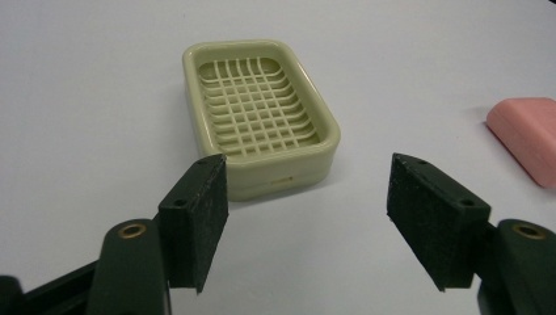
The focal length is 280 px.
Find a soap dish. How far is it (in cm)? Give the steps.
Pixel: (261, 122)
Opposite edges: (195, 128), (321, 99)
Apparent size = sqrt((321 - 195)**2 + (128 - 99)**2) = 129 px
Actual size ~ 8.5 cm
Distance = focal length * actual size / apparent size = 280 * 8.5 / 129 = 18.4 cm
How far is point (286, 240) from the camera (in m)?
0.162
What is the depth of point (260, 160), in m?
0.156
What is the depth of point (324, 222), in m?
0.171
